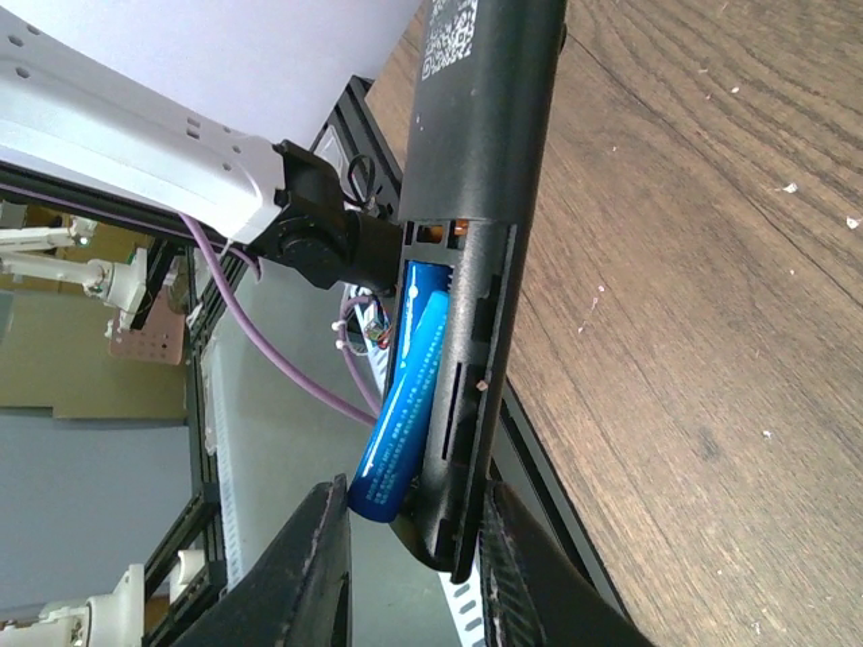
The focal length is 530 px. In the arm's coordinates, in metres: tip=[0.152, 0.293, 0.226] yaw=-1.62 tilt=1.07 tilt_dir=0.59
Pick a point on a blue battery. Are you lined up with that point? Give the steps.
Blue battery: at (391, 458)
Spot straight below the gripper: (437, 513)
Error right in the image ≈ -0.003 m
Error up in the image ≈ 0.010 m
Image right, in the arm's axes = (cos(yaw), sin(yaw)) = (cos(-1.62), sin(-1.62)) = (-0.049, -0.999)
Image up, in the arm's axes = (-sin(yaw), cos(yaw)) = (0.999, -0.049)
Move = error right * image right + error up * image up = -0.003 * (-0.049, -0.999) + 0.010 * (0.999, -0.049) = (0.010, 0.003) m
Target = tip + move = (0.152, 0.293) + (0.010, 0.003) = (0.162, 0.296) m
Length of the move = sqrt(0.010^2 + 0.003^2) = 0.010 m
Lined up (within 0.02 m)? 0.010 < 0.02, so yes
